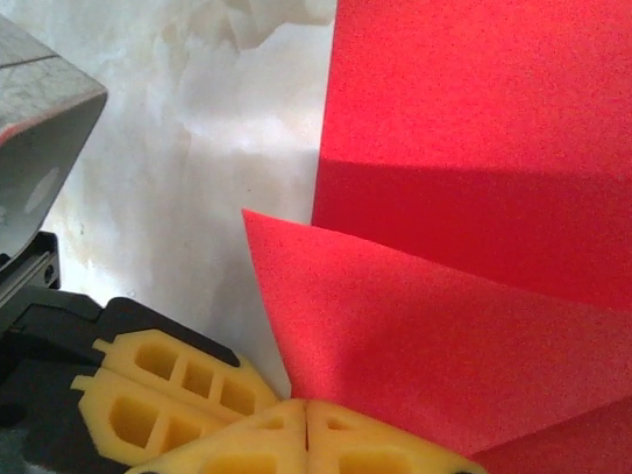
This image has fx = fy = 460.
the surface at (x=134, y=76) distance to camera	17.9 centimeters.
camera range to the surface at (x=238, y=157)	13.8 centimeters.
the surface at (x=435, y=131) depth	9.4 centimeters.
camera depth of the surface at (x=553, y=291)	8.1 centimeters.
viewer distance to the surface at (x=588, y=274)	7.7 centimeters.
